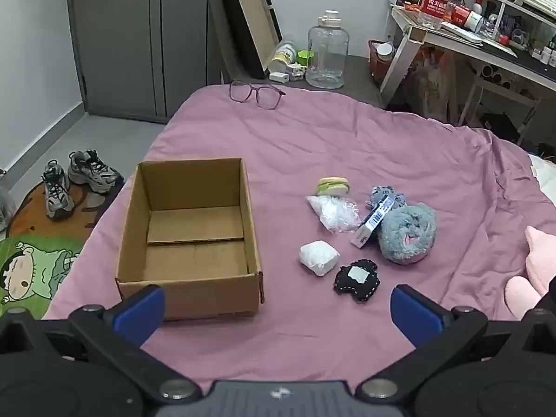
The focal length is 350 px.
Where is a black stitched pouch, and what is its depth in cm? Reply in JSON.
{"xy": [356, 279], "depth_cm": 44.1}
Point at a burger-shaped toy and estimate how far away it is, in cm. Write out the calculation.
Position in the image: (333, 186)
Edges: (317, 185), (349, 187)
Size in the image = √((349 - 317)² + (187 - 185)²) = 32 px
Physical size ≈ 5.3 cm
Depth = focal length · physical size / size in the image = 350 · 5.3 / 32 = 58.0 cm
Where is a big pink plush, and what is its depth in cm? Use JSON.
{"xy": [548, 262], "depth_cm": 43.4}
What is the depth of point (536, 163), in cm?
74.1
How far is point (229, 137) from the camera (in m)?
0.68
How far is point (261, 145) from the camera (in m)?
0.67
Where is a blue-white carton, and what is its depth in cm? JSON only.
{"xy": [373, 221], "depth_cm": 47.1}
